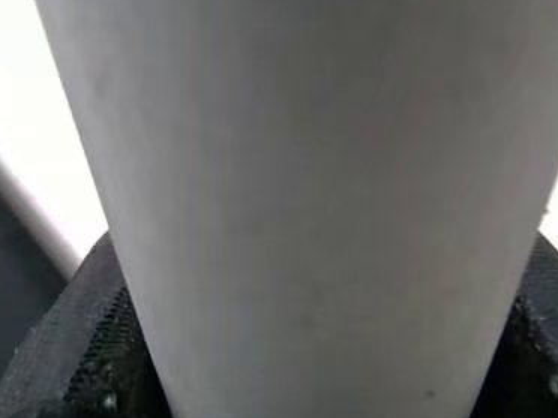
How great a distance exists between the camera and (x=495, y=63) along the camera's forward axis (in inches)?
1.79

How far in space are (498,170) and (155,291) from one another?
3.2 cm

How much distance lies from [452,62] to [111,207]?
32 millimetres

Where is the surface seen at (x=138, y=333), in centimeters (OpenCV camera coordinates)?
(-1.5, 1.3, 6.6)

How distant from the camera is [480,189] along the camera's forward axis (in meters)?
0.05

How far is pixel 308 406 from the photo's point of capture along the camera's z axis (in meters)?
0.06

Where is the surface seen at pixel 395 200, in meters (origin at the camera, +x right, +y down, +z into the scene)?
(0.010, -0.001, 0.052)

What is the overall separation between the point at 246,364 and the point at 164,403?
0.75 inches

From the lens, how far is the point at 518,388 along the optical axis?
6.5cm

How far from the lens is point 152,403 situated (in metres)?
0.07

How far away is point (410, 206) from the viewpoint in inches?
2.05

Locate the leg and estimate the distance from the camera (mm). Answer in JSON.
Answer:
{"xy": [329, 119], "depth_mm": 47}

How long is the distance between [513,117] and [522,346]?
0.03 m

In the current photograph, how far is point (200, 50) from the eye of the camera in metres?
0.04

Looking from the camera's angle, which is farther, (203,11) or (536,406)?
(536,406)

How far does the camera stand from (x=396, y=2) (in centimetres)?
4.2
